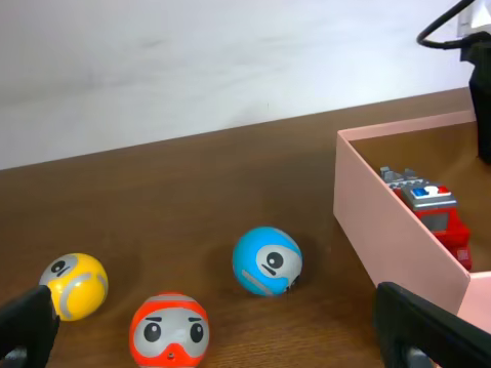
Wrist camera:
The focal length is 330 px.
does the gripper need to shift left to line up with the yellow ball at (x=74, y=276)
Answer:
Yes.
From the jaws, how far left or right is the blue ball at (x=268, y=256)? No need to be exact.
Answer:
4 centimeters right.
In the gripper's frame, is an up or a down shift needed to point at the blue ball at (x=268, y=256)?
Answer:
Down.
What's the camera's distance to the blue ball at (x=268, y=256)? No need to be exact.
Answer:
Approximately 26 centimeters.
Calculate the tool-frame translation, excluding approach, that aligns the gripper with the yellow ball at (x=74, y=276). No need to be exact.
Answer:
12 centimeters left / 12 centimeters down.
